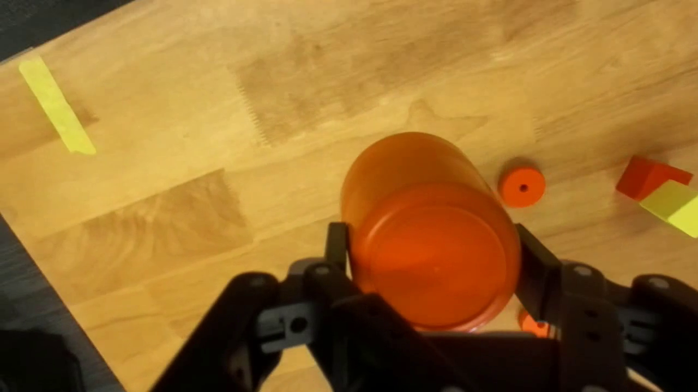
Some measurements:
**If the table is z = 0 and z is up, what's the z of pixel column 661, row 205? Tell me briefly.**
Its height is 46 millimeters.

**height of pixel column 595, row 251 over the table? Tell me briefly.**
It's 0 millimeters up.

